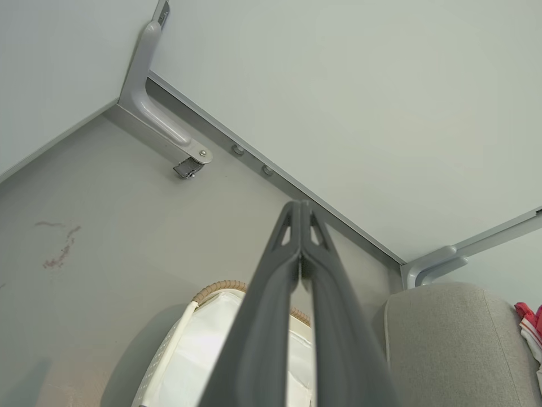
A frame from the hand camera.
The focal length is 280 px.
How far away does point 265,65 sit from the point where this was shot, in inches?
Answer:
22.0
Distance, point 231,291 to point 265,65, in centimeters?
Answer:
44.4
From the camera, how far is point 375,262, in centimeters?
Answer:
91.8
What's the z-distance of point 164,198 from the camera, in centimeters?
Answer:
58.5
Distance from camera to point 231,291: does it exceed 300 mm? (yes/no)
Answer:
yes
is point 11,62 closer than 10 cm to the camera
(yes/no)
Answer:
no
